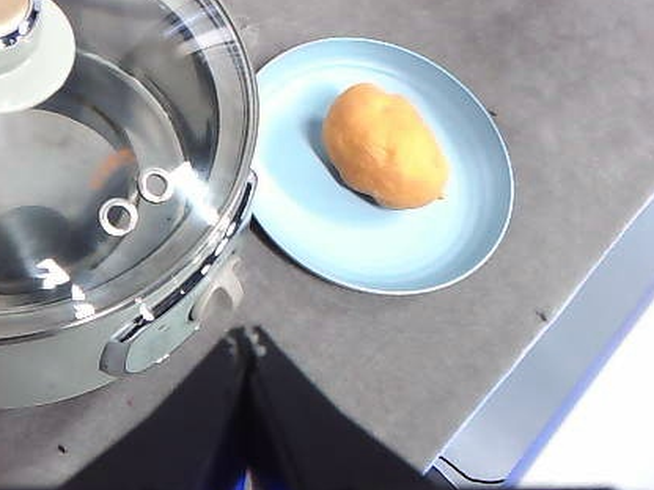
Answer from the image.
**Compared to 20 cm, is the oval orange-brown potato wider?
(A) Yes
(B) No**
B

